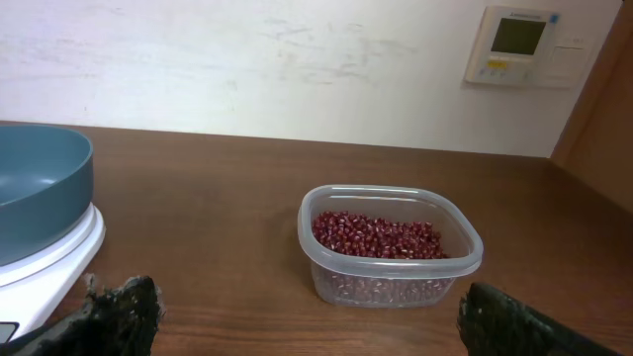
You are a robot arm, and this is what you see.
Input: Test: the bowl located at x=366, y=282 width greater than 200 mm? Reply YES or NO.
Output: NO
